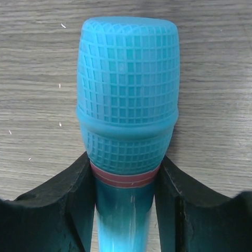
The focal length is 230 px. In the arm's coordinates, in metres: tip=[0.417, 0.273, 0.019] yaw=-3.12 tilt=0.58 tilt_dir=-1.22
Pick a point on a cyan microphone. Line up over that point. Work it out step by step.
Cyan microphone: at (127, 88)
Spot straight below the gripper: (126, 156)
Error right in the picture ≈ 0.012 m
Error up in the picture ≈ 0.051 m
Picture right, in the arm's axes = (cos(yaw), sin(yaw)) = (cos(-3.12), sin(-3.12)) = (-1.000, -0.022)
Picture up, in the arm's axes = (-sin(yaw), cos(yaw)) = (0.022, -1.000)
Move = error right × picture right + error up × picture up = 0.012 × (-1.000, -0.022) + 0.051 × (0.022, -1.000) = (-0.011, -0.051) m
New position = tip + move = (0.417, 0.273) + (-0.011, -0.051) = (0.406, 0.222) m
Distance to move = √((-0.011)² + (-0.051)²) = 0.052 m
Lined up already (within 0.02 m)? 0.052 ≥ 0.02, so no
